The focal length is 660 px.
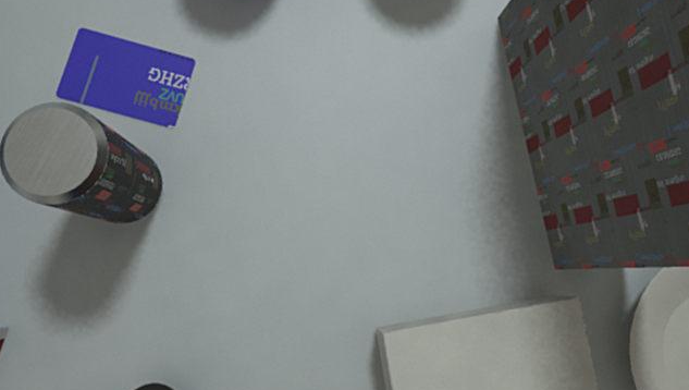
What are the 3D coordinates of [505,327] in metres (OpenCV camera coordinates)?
(0.105, 0.086, 0.427)

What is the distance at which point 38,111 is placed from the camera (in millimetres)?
343

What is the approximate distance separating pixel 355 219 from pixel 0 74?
27.1 cm

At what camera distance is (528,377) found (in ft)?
1.392

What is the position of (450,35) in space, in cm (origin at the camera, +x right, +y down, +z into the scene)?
(8.1, -12.2, 49.9)

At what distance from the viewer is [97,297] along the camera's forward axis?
1.524 feet

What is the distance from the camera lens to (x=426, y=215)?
48.2 centimetres

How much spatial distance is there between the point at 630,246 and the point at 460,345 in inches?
4.98

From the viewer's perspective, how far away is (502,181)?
48.7 cm

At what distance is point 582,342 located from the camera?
42.8cm

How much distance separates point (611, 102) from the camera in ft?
1.148

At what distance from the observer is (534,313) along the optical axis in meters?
0.429

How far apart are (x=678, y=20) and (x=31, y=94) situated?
41.8cm
